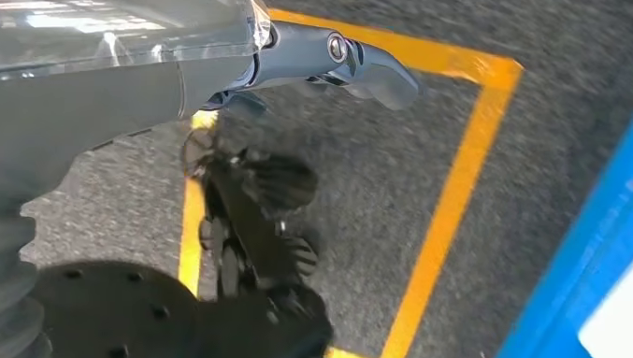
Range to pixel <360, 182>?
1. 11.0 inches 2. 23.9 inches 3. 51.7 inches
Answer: 2.
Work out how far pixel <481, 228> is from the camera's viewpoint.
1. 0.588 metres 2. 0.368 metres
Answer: 1.
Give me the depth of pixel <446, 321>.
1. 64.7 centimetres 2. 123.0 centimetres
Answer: 1.
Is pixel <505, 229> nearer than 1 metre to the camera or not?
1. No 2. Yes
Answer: 2.
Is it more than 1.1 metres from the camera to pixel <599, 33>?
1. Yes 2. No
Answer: 2.
